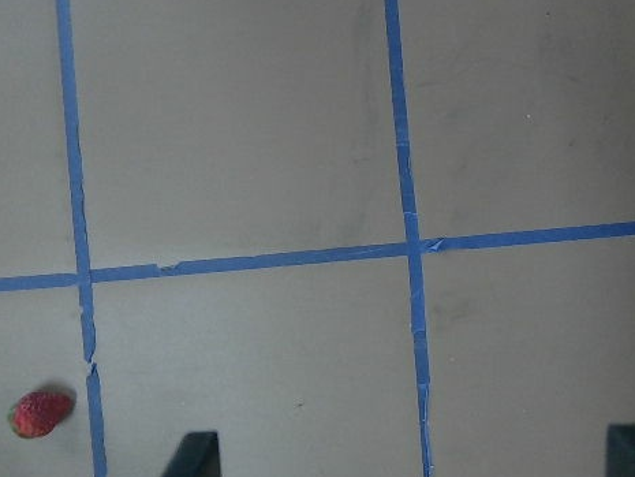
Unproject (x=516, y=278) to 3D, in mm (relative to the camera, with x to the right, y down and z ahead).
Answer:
(147, 29, 459)

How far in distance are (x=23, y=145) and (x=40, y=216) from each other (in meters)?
0.05

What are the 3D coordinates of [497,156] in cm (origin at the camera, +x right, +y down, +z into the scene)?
(13.2, -6.0, 45.6)

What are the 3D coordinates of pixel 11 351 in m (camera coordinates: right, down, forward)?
(-0.224, 0.083, 0.485)

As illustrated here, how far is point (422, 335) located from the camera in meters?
0.47

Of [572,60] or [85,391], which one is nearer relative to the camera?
[572,60]

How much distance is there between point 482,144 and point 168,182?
0.23m

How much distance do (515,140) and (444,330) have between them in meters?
0.15

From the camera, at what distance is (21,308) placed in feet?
1.59

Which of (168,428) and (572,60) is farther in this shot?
(168,428)

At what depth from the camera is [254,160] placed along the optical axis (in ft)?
1.53

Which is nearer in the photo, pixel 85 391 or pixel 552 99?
pixel 552 99

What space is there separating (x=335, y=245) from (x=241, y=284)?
0.246 feet

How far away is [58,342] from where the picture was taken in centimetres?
48.3

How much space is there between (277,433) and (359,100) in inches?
9.94

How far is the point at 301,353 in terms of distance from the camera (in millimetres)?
472

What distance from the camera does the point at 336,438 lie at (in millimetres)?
473

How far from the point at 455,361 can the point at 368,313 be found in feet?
0.24

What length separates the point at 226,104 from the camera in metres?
0.47

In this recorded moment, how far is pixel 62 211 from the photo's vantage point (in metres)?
0.48

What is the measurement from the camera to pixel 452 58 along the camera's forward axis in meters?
0.45
